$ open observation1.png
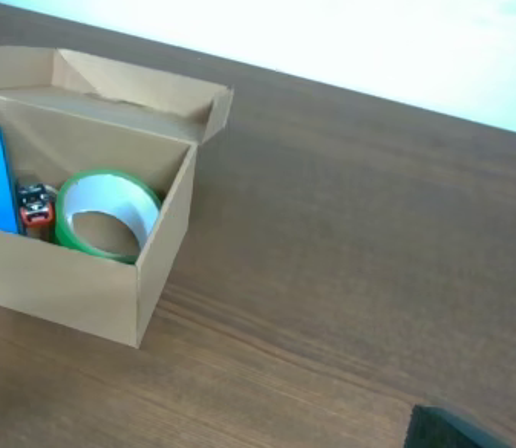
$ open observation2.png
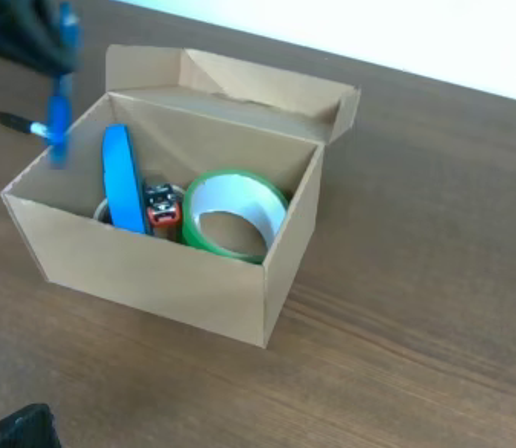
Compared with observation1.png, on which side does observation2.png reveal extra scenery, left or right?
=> left
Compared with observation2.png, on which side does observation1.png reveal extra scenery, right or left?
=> right
